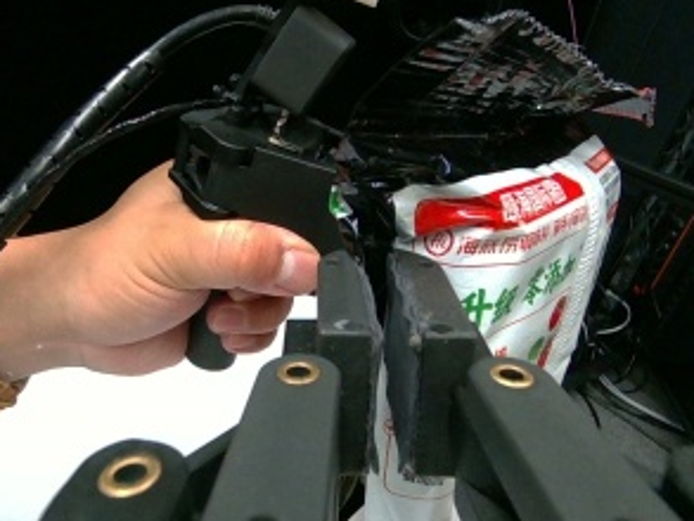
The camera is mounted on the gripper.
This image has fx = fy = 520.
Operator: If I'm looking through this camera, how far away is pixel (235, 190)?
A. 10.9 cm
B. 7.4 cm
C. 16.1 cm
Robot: C
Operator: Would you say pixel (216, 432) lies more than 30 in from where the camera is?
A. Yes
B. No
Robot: B
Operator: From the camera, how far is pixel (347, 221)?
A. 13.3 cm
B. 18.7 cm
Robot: A
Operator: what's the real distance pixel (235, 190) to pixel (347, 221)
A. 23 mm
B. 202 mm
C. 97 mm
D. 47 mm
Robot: D
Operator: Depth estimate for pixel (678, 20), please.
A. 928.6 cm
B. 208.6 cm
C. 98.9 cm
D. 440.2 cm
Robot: C
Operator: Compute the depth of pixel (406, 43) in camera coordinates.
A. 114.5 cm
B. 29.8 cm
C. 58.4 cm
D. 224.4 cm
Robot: A
